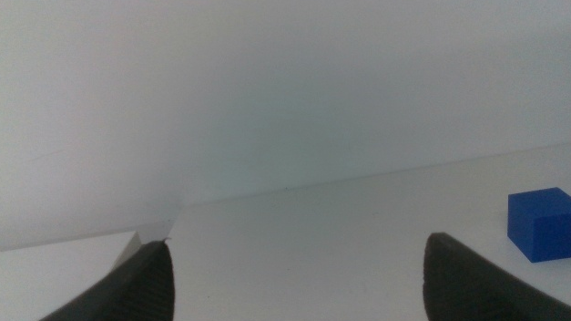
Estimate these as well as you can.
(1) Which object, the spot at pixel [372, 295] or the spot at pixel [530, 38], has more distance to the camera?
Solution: the spot at pixel [530, 38]
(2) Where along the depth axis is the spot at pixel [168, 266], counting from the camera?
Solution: 11.4 cm
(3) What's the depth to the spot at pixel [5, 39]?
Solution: 57.5 cm
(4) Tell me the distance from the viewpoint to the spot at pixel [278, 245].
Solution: 50.2 cm
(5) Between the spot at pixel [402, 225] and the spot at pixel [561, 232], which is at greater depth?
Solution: the spot at pixel [402, 225]
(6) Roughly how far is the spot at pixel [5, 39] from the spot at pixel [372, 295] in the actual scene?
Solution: 58.6 cm
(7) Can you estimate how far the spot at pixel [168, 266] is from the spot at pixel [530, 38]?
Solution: 62.3 cm
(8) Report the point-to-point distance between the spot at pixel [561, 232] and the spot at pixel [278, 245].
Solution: 29.4 cm
